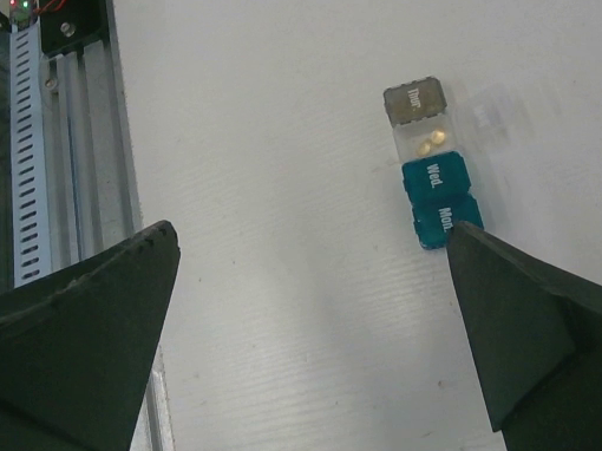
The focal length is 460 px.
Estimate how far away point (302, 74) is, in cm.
36.8
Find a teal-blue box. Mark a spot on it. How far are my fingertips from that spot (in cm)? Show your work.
Where the fingertips would meet: pixel (313, 231), depth: about 14.9 cm
Teal-blue box: pixel (436, 178), depth: about 29.3 cm
Ahead = object depth - fingertip depth = 29.3 - 14.9 = 14.4 cm
Right of the fingertips: about 7.7 cm
Down from the fingertips: about -1.6 cm
Distance = sqrt(ahead^2 + right^2 + down^2) = sqrt(14.4^2 + 7.7^2 + (-1.6)^2) = 16.4 cm
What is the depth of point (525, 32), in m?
0.331
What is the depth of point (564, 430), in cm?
8.1
